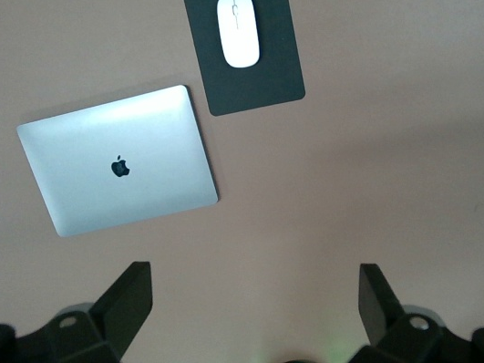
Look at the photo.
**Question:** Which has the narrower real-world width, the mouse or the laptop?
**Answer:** mouse

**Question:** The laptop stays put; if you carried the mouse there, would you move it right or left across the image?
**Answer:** left

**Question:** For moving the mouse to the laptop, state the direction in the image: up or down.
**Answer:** down

